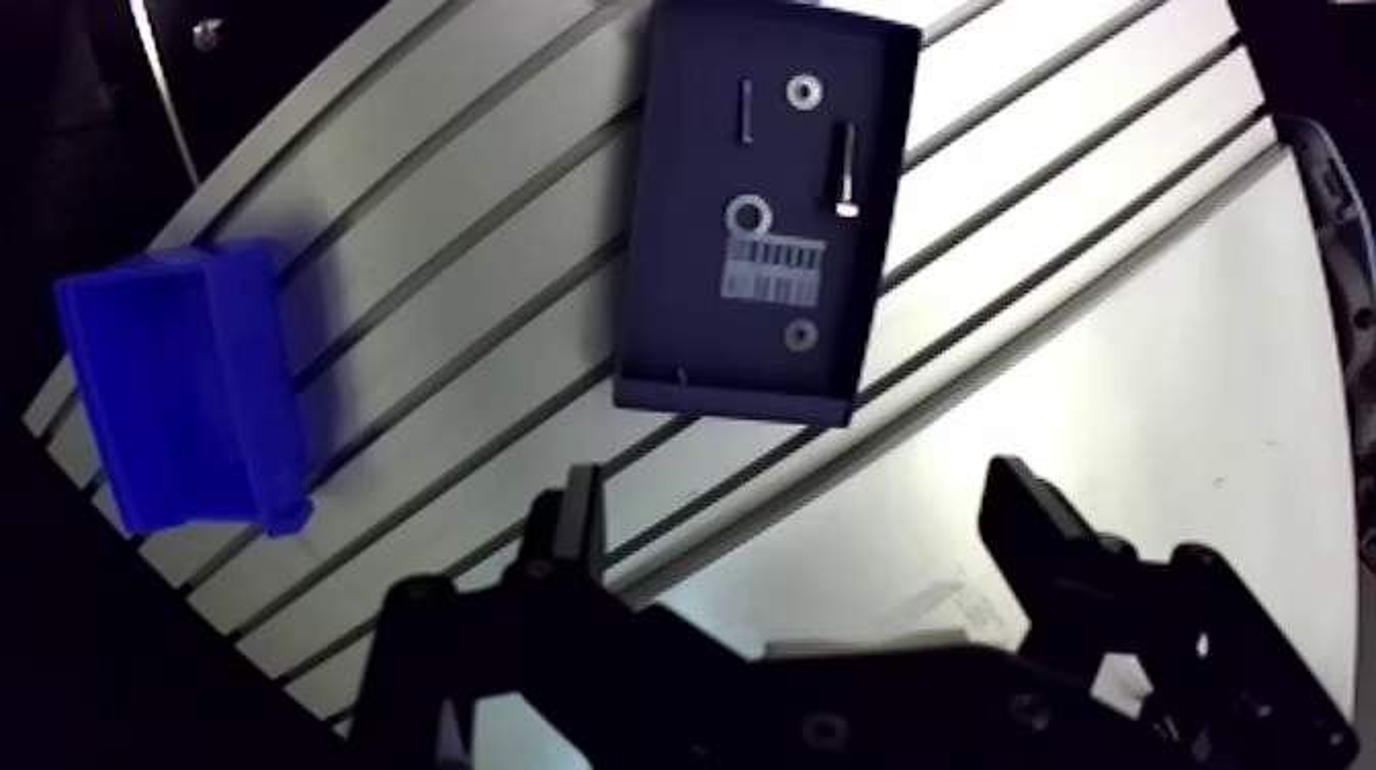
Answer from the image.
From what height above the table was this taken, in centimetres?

39.3

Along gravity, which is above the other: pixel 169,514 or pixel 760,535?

pixel 169,514

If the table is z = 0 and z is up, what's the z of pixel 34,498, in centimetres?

2.6

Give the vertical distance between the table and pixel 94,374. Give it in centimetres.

7.3

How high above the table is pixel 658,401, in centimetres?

2.9

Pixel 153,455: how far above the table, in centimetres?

4.3

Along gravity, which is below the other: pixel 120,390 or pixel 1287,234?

pixel 1287,234

